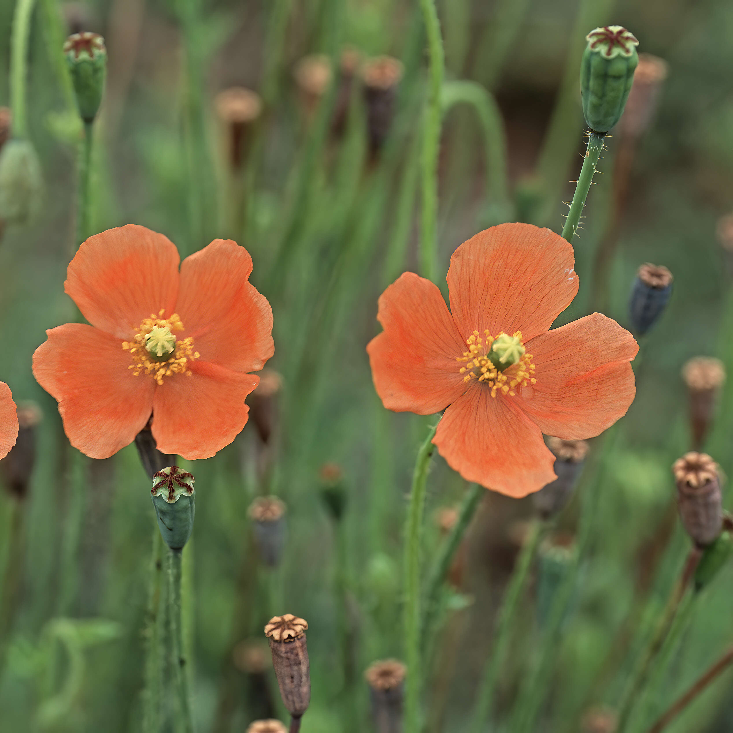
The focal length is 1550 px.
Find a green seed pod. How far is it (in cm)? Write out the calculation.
Location: (607, 76)
Endpoints: (598, 132), (614, 25)
Apparent span = sqrt((614 - 598)^2 + (132 - 25)^2) = 108 px
True span ≈ 1.6 cm
Distance from the camera = focal length * true span / apparent span = 1550 * 1.6 / 108 = 23.0 cm
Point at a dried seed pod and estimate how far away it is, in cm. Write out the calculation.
Location: (290, 661)
Endpoints: (283, 614), (299, 717)
Apparent span = sqrt((299 - 283)^2 + (717 - 614)^2) = 104 px
True span ≈ 1.6 cm
Distance from the camera = focal length * true span / apparent span = 1550 * 1.6 / 104 = 23.8 cm
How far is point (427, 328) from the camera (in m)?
0.241
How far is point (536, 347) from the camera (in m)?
0.249
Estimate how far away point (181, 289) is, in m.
0.254
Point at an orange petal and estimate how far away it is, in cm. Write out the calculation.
Location: (415, 348)
Endpoints: (409, 273), (422, 413)
Apparent span = sqrt((422 - 409)^2 + (413 - 273)^2) = 141 px
True span ≈ 2.2 cm
Distance from the camera = focal length * true span / apparent span = 1550 * 2.2 / 141 = 24.2 cm
